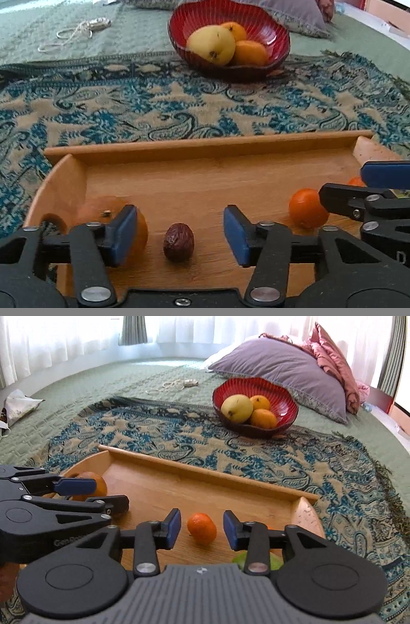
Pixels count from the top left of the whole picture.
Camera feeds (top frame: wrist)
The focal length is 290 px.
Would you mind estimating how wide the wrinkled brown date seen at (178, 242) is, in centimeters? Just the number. 2.2
